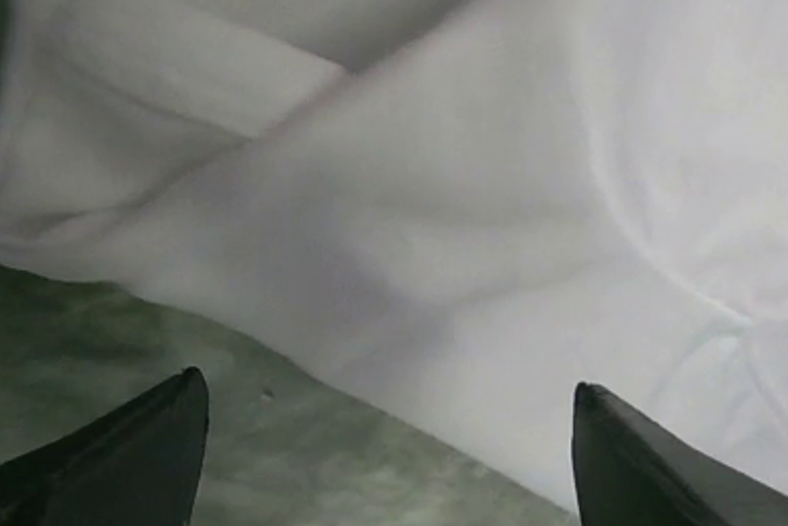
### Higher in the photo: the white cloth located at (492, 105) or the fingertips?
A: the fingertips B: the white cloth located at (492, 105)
B

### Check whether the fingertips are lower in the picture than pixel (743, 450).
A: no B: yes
A

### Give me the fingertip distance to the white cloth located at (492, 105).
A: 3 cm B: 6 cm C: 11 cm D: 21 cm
B

